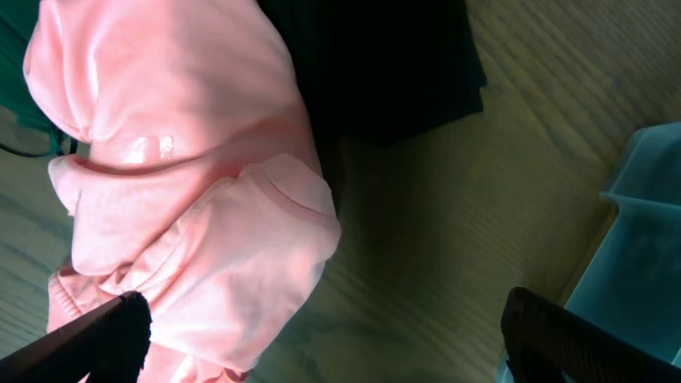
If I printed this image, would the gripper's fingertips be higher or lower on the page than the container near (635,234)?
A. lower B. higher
A
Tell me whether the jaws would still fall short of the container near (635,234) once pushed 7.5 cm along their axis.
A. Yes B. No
A
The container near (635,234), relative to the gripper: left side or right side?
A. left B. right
B
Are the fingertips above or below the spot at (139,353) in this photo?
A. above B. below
A
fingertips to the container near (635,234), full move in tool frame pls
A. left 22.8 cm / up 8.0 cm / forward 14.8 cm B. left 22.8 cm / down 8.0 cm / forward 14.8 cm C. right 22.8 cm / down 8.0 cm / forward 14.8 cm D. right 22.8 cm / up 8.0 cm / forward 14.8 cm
C
